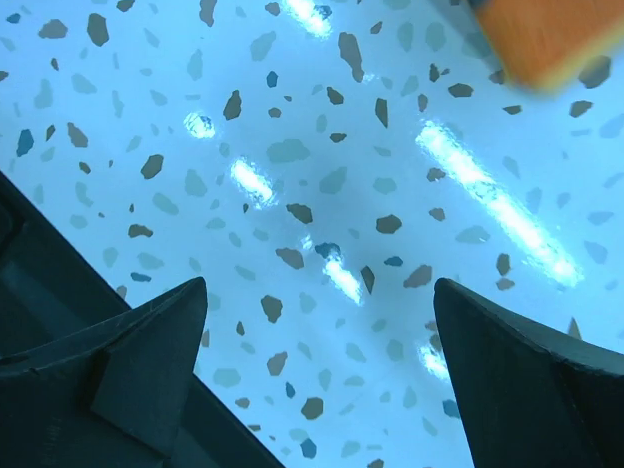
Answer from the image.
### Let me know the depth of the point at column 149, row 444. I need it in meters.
About 0.100 meters

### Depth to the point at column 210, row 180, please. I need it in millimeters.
About 269 millimeters

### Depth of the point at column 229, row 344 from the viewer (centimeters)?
About 28.2 centimeters

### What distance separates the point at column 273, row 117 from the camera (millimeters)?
About 256 millimeters

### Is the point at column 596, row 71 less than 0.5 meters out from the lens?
Yep

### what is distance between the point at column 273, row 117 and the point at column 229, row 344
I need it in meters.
About 0.160 meters

